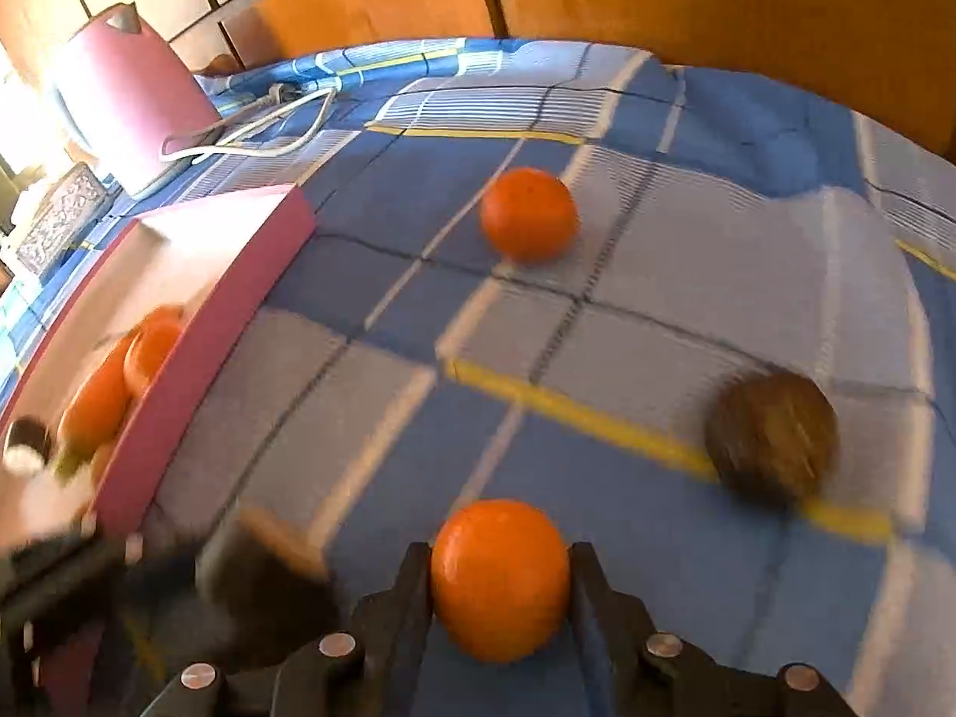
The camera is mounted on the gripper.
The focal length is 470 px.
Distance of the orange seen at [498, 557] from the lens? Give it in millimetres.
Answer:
101 mm
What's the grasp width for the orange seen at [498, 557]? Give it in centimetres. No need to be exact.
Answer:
3 cm
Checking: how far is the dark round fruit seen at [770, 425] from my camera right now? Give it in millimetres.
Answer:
114 mm
